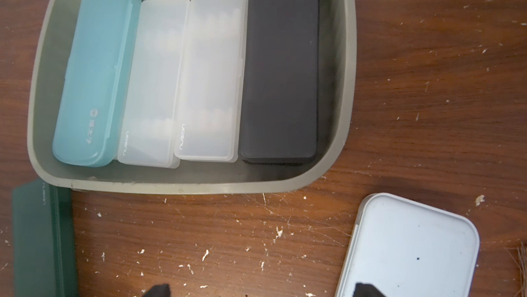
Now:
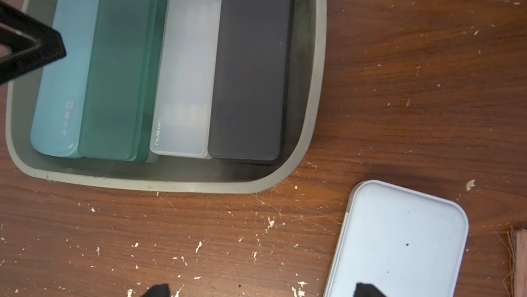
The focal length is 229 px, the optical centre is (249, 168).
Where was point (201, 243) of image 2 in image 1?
[208, 251]
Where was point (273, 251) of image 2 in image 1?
[280, 262]
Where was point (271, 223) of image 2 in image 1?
[279, 232]
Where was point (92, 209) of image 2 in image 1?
[99, 214]
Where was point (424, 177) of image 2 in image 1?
[434, 191]
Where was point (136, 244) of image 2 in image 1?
[142, 250]
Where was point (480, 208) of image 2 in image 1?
[490, 223]
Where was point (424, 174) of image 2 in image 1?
[433, 188]
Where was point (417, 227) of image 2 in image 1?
[428, 241]
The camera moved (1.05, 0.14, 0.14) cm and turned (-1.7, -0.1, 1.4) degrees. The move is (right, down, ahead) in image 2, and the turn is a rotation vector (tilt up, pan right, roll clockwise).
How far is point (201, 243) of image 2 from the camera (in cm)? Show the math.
In image 1: (208, 251)
Lens distortion: small, but non-square pixels can throw off triangulation
Estimated depth ≈ 26.2 cm
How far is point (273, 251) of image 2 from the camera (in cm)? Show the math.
In image 1: (280, 262)
Lens distortion: small, but non-square pixels can throw off triangulation
Estimated depth ≈ 24.3 cm
